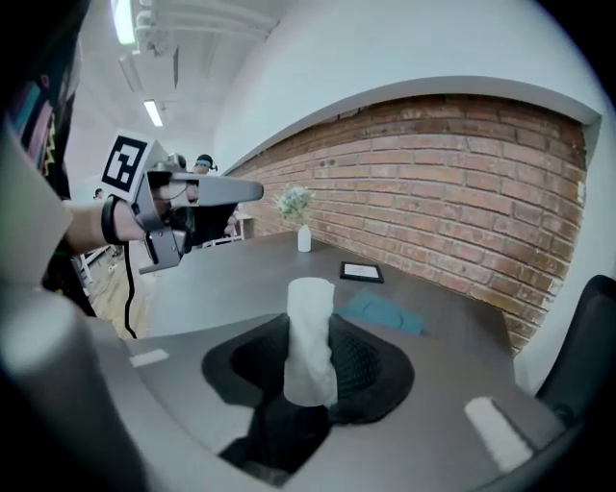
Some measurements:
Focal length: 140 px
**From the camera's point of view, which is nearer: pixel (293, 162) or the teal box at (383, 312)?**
The teal box at (383, 312)

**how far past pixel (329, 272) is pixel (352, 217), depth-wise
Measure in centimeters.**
Approx. 14.1 centimetres

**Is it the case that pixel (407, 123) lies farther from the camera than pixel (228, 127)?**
No

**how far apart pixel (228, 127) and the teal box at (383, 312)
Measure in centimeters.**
Approx. 272.8 centimetres

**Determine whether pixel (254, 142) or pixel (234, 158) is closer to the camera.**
Pixel (254, 142)

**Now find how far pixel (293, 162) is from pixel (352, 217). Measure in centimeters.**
Approx. 60.6 centimetres

